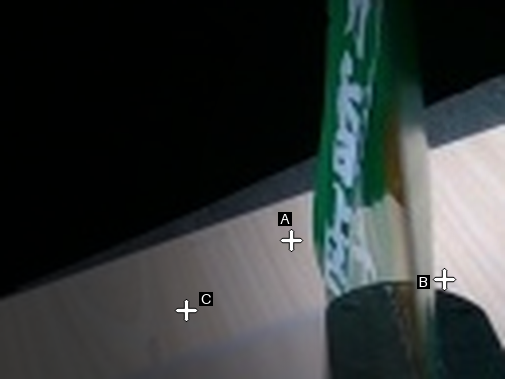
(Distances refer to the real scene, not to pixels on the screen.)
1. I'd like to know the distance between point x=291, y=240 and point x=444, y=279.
around 0.086m
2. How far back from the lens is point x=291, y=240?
around 0.466m
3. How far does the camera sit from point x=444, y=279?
around 0.434m
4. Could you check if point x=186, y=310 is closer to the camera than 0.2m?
no
